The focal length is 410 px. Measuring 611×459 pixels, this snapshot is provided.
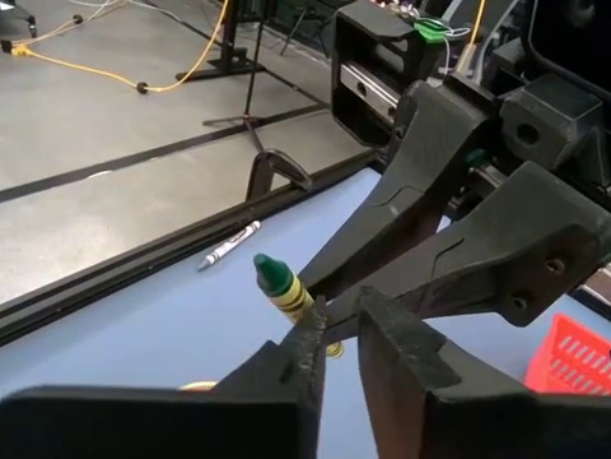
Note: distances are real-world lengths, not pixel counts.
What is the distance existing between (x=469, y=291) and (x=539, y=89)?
0.205 feet

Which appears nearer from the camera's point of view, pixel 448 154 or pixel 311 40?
pixel 448 154

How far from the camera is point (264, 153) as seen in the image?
0.492 m

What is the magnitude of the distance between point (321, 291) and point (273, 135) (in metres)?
2.314

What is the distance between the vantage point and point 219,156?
2.057 metres

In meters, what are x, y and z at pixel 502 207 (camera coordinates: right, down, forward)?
(0.053, -0.006, 0.113)

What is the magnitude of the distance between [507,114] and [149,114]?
2333 mm

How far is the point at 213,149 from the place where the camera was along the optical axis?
82.07 inches

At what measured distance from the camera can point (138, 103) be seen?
2248 millimetres

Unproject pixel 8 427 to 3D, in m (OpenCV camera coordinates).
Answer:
(-0.026, 0.017, 0.035)

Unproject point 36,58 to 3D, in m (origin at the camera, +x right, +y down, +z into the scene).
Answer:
(-1.592, -1.012, 2.363)

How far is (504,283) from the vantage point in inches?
5.24

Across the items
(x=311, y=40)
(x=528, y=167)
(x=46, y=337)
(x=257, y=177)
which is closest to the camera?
(x=528, y=167)

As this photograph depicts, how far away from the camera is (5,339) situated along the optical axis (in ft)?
0.889

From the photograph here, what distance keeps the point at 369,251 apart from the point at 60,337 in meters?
0.265

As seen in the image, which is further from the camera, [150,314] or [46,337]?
[150,314]

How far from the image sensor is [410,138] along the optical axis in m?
0.131

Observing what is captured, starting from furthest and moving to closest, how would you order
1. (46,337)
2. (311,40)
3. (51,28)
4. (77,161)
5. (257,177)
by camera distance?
(311,40) → (51,28) → (77,161) → (257,177) → (46,337)

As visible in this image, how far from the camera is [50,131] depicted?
1.856 metres

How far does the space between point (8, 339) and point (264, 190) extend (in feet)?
0.996

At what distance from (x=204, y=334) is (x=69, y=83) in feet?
8.065

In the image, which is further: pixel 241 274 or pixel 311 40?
pixel 311 40

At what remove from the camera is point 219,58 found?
2870 millimetres
